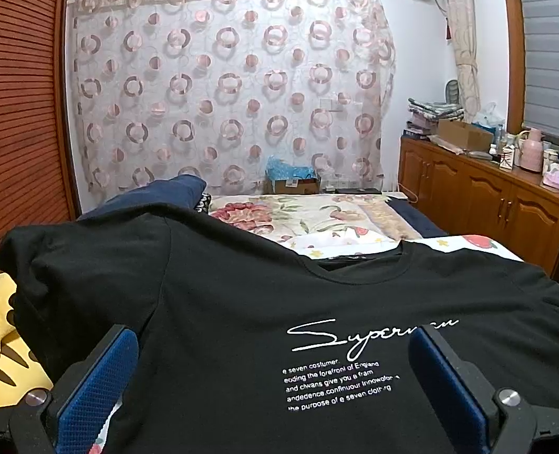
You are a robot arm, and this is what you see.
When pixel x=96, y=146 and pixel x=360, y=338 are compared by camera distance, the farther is pixel x=96, y=146.
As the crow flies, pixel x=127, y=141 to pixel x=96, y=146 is 0.23 metres.
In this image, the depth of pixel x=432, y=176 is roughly 1.91 metres.
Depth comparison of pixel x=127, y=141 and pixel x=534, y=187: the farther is pixel x=127, y=141.
